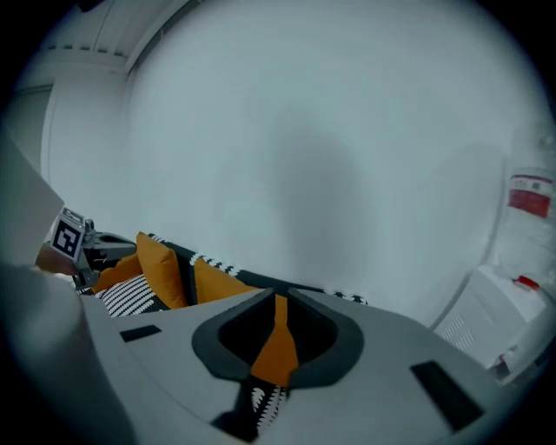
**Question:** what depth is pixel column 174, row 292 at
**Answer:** Roughly 19.4 in.

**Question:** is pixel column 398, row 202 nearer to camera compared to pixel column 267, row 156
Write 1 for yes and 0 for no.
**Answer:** 1

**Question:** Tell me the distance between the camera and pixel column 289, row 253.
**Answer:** Roughly 16.8 in.

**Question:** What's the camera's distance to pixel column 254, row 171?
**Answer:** Roughly 15.4 in.

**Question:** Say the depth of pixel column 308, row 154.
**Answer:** Roughly 12.6 in.

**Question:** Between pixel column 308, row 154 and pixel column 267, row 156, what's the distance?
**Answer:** Roughly 4.8 in.

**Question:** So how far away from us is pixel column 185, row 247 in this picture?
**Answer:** Roughly 26.0 in.

